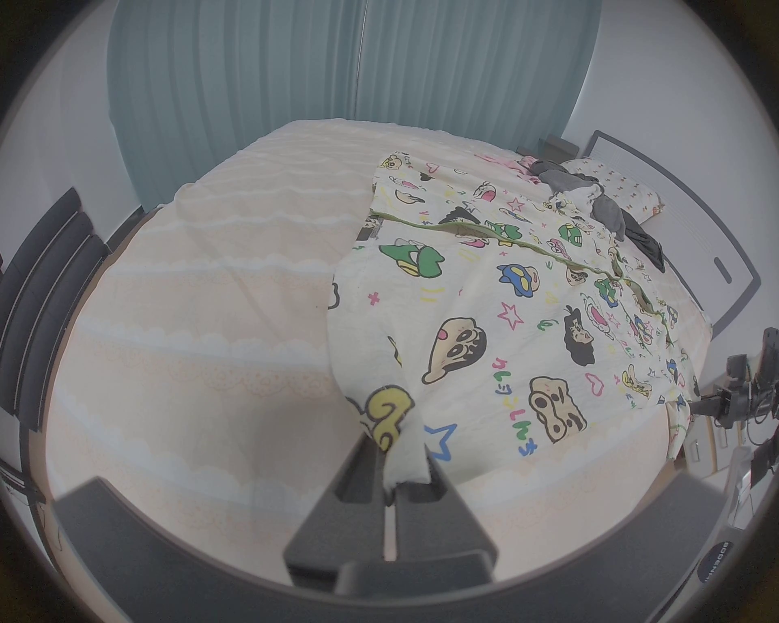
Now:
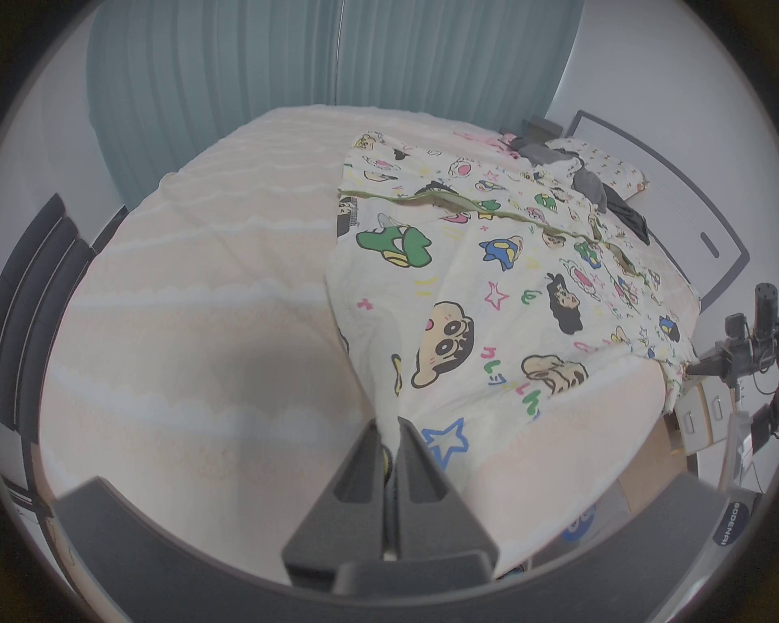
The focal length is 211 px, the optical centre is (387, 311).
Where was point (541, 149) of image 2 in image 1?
[562, 175]
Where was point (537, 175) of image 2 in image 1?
[559, 205]
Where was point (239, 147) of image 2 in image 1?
[258, 162]
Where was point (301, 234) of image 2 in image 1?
[325, 281]
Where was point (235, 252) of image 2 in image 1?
[254, 297]
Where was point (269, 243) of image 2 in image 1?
[290, 289]
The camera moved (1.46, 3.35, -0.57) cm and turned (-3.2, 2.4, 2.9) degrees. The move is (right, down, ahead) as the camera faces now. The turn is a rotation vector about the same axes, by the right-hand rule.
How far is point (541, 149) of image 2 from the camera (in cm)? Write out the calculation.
Same point in image 1: (562, 175)
Lens distortion: too large to triangulate
Depth by eye ≈ 42.7 cm
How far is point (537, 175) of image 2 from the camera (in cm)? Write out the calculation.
Same point in image 1: (559, 205)
Lens distortion: too large to triangulate
Depth by eye ≈ 35.1 cm
